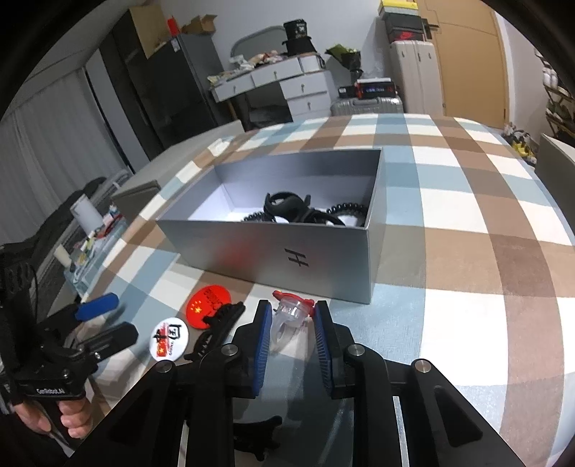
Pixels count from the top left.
Query: How far into the scene is the red round badge, counting from the camera? Report lengths in m.
Result: roughly 0.166 metres
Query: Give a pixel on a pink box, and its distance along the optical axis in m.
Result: not found
Query: Between the point at x=322, y=147 and the point at x=318, y=323, how far is it? Report lengths in m.
Result: roughly 0.321 metres
Query: What's the as-the-crow-flies distance from the point at x=272, y=418 to the point at x=268, y=68? Report lengths in m.
Result: roughly 1.815 metres
Query: Can the camera see the checked tablecloth right now? Reply YES or NO.
Result: YES
